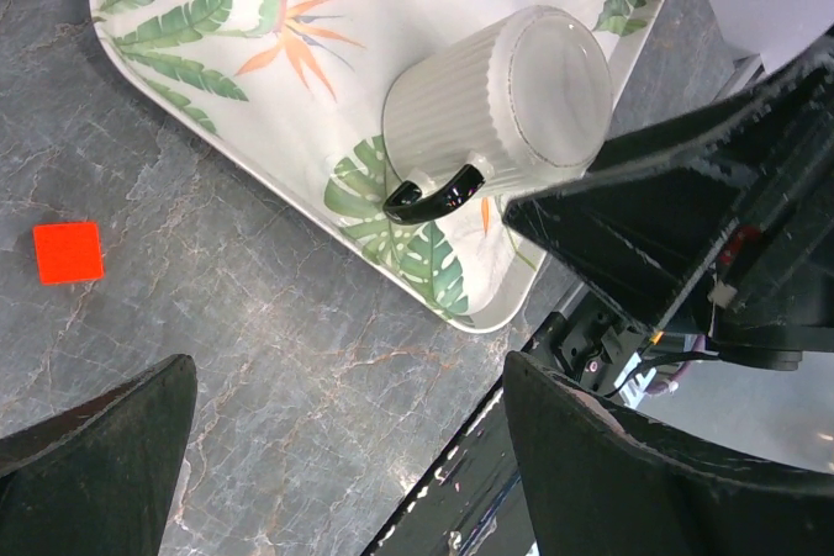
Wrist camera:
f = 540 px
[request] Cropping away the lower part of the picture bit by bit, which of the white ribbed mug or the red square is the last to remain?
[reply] the white ribbed mug
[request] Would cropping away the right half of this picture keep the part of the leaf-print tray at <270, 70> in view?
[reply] yes
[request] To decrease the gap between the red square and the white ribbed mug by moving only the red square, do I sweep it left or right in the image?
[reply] right
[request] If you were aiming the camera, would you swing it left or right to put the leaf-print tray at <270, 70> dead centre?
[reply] left
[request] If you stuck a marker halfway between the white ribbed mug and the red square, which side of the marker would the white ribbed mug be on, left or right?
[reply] right
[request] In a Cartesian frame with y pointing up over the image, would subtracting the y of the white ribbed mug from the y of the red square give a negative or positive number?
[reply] negative
